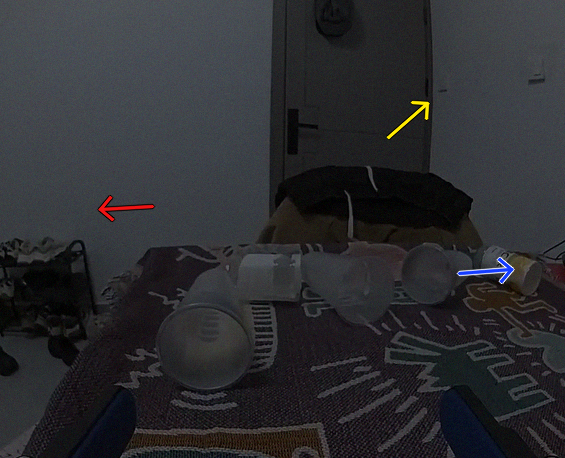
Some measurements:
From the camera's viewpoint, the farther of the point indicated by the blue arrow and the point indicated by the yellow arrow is the point indicated by the yellow arrow.
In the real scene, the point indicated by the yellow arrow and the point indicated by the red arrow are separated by 1893mm, point to point.
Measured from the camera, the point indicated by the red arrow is 1797mm away.
